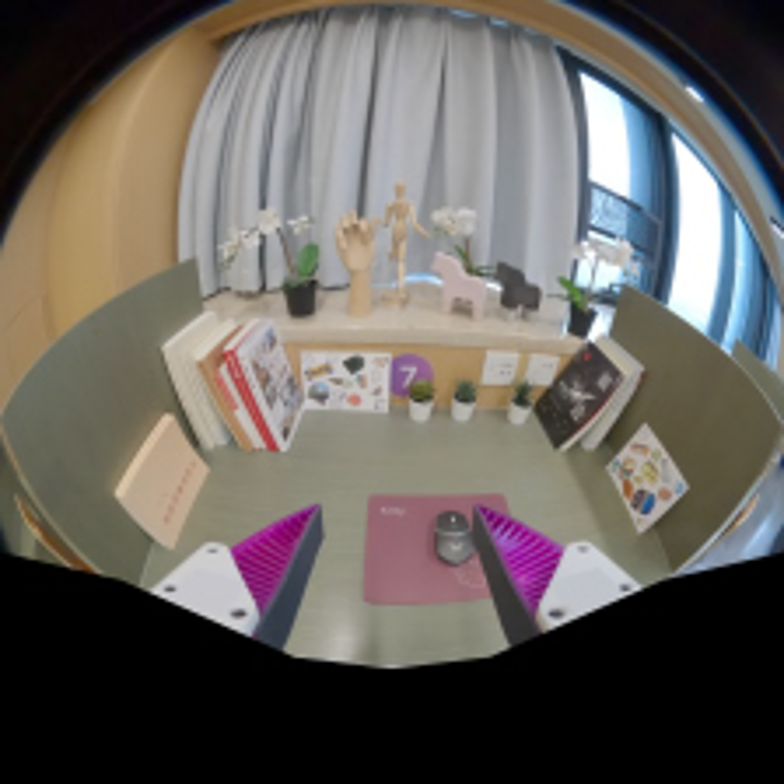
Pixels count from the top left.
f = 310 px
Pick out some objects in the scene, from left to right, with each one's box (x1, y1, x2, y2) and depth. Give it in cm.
1. beige book: [116, 413, 210, 550]; 41.9 cm
2. white orchid in black pot: [220, 206, 318, 318]; 67.3 cm
3. red book: [224, 318, 280, 452]; 51.2 cm
4. red book: [234, 318, 304, 452]; 60.1 cm
5. small potted plant: [276, 217, 318, 318]; 67.0 cm
6. wooden hand model: [336, 210, 378, 318]; 61.8 cm
7. pink mouse pad: [364, 494, 508, 606]; 43.2 cm
8. wooden mannequin figure: [385, 182, 430, 304]; 67.5 cm
9. small potted plant: [410, 378, 434, 420]; 70.9 cm
10. pink horse figurine: [430, 252, 486, 318]; 70.1 cm
11. dark gray computer mouse: [434, 511, 476, 564]; 44.1 cm
12. small potted plant: [452, 382, 476, 420]; 71.9 cm
13. black horse figurine: [497, 262, 542, 312]; 68.8 cm
14. small potted plant: [508, 382, 532, 424]; 74.1 cm
15. black book: [536, 340, 623, 452]; 66.2 cm
16. small potted plant: [560, 276, 598, 336]; 67.5 cm

